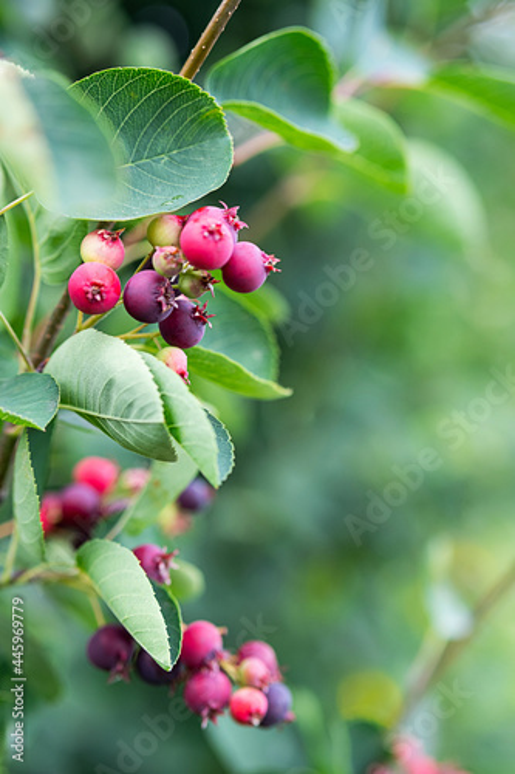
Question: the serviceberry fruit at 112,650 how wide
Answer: Around 1.0 cm

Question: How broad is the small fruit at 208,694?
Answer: Around 1.0 cm

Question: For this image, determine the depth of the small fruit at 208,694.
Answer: Around 24.6 cm

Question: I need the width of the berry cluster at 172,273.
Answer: Around 3.7 cm

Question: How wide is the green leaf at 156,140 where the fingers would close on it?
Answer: Around 3.1 cm

